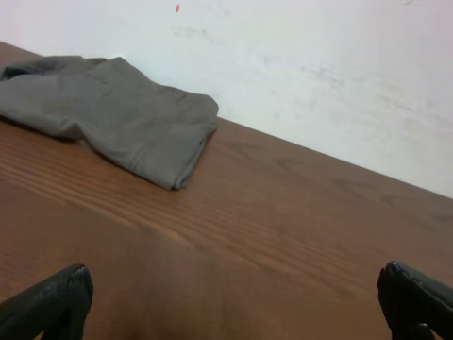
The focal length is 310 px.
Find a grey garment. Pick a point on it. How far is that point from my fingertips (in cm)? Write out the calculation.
Where the fingertips would meet: pixel (232, 279), depth: about 9.5 cm
Grey garment: pixel (88, 99), depth: about 42.7 cm
Ahead = object depth - fingertip depth = 42.7 - 9.5 = 33.2 cm
Right of the fingertips: about -20.6 cm
Down from the fingertips: about -13.3 cm
Distance = sqrt(ahead^2 + right^2 + down^2) = sqrt(33.2^2 + (-20.6)^2 + (-13.3)^2) = 41.3 cm
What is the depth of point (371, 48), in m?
0.51
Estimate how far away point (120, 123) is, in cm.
41.7
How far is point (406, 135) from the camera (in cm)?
57.9
